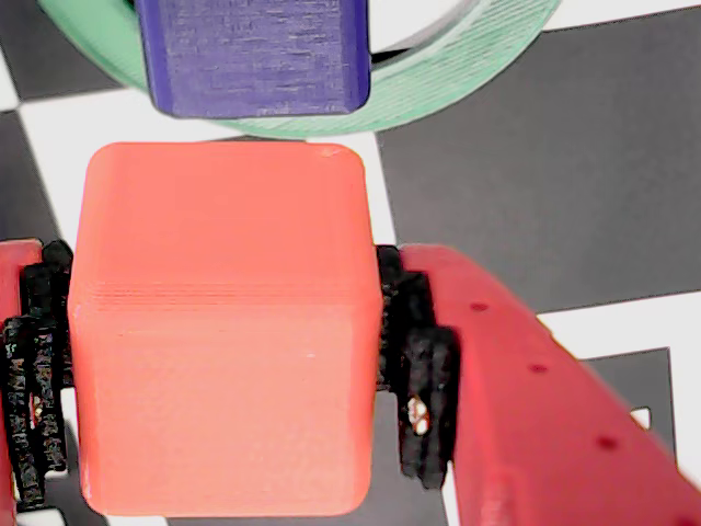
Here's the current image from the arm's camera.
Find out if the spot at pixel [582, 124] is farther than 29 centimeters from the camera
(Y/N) N
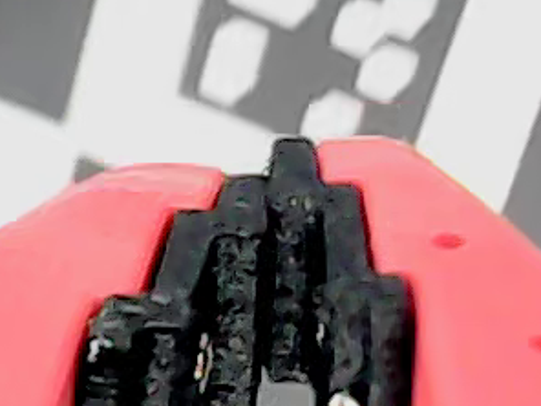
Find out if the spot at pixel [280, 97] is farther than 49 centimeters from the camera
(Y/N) N
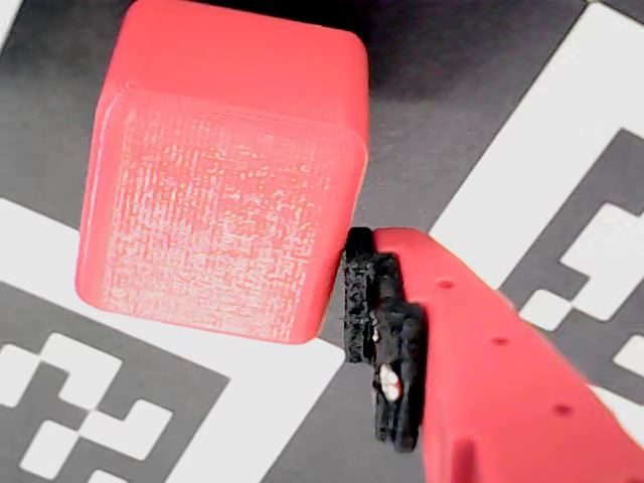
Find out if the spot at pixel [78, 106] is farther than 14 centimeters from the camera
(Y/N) N
